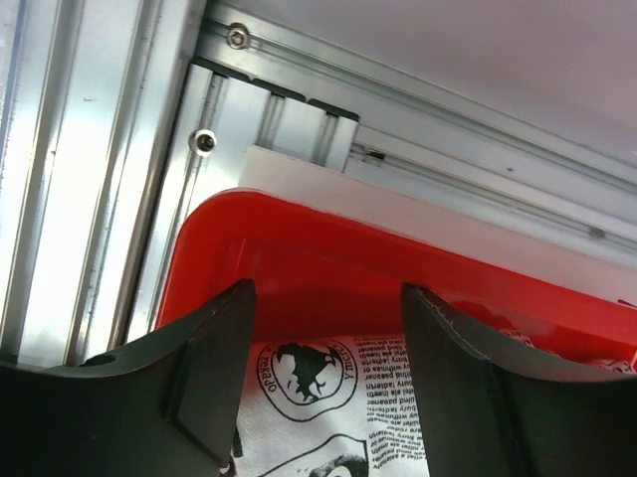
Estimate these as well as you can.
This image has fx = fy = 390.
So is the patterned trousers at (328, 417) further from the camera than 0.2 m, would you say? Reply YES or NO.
NO

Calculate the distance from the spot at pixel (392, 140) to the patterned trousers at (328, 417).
~0.143 m

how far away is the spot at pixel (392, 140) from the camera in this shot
~0.212 m

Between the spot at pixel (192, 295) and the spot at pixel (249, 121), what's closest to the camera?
the spot at pixel (192, 295)

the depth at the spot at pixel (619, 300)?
~0.236 m

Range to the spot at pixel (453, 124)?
~0.215 m

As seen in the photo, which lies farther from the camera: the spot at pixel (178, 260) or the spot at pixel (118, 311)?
the spot at pixel (118, 311)

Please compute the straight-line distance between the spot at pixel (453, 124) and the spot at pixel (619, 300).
~0.151 m

